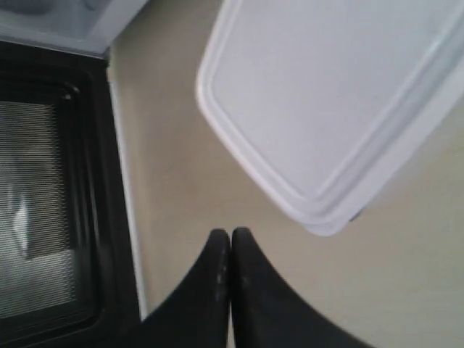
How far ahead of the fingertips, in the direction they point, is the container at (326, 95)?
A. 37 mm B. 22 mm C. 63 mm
C. 63 mm
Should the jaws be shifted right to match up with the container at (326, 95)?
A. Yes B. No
A. Yes
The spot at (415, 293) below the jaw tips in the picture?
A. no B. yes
B. yes
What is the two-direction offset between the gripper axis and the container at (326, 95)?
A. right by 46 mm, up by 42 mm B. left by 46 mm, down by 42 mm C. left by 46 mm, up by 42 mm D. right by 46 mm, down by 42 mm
A. right by 46 mm, up by 42 mm
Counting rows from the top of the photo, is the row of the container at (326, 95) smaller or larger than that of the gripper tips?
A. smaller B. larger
A. smaller
